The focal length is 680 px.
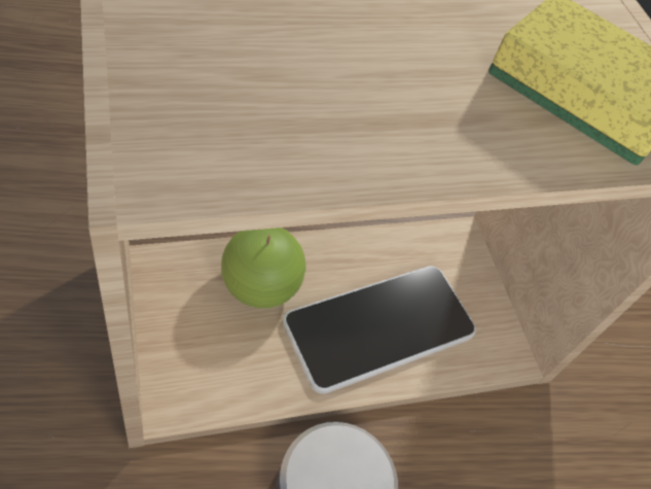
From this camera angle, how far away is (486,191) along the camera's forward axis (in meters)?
0.33

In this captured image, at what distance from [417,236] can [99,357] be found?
304mm

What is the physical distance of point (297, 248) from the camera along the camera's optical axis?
0.55m

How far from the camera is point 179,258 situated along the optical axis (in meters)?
0.59

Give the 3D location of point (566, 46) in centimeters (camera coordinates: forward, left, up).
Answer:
(36.2, -12.8, 10.5)

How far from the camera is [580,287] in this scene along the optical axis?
0.52m

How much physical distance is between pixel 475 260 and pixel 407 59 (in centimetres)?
30.5

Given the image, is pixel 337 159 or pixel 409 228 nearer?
pixel 337 159

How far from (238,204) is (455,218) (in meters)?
0.40

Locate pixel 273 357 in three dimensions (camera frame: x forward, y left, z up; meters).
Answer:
(0.549, 0.042, -0.091)

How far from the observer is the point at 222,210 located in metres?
0.30

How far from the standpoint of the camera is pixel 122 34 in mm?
350

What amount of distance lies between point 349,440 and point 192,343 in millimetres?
147

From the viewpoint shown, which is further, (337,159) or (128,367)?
(128,367)

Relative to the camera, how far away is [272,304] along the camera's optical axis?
54.3 cm

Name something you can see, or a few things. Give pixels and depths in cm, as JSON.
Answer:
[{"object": "can", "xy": [336, 485], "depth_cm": 47.6}, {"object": "sponge", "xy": [594, 76], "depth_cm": 35.1}, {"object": "phone", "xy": [376, 328], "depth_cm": 57.1}]

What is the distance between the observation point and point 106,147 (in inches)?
11.98
